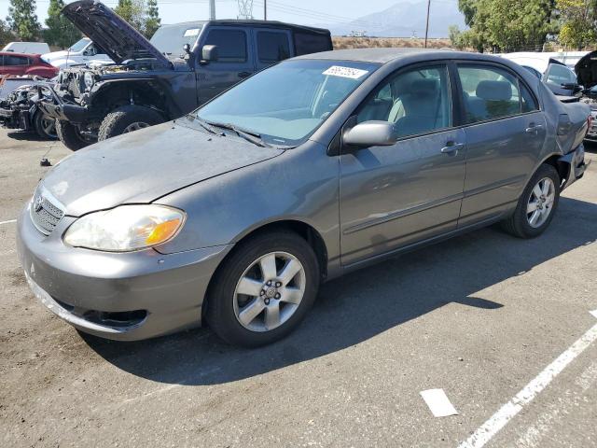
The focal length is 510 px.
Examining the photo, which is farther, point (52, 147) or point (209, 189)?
point (52, 147)

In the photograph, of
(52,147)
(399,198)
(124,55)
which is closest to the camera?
(399,198)

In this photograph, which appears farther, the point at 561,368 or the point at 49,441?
the point at 561,368

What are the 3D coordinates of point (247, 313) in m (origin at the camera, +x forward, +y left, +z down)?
(2.85, 0.28, 0.50)

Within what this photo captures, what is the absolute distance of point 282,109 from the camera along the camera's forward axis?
11.8ft

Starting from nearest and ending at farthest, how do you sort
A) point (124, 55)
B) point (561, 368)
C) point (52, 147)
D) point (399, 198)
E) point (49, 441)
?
point (49, 441)
point (561, 368)
point (399, 198)
point (124, 55)
point (52, 147)

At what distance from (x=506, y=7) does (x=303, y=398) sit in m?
36.7

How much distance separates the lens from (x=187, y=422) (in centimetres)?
240

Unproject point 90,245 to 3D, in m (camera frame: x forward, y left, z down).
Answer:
(2.53, 1.03, 0.10)

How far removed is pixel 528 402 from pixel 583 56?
30.6 ft

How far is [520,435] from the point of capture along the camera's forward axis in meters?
2.35

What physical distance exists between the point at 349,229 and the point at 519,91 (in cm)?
231

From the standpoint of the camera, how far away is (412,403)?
2.55m

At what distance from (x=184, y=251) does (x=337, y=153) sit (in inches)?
44.5

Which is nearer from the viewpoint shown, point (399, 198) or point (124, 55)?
point (399, 198)

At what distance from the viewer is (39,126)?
1012cm

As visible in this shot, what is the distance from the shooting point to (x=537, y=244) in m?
4.69

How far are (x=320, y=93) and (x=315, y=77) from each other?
23 centimetres

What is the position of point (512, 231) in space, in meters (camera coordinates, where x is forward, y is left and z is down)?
(4.75, -1.99, 0.06)

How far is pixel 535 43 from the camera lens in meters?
33.4

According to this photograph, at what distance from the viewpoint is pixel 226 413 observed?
246 centimetres

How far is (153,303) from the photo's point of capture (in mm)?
2529

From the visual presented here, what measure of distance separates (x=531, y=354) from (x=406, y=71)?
201 centimetres
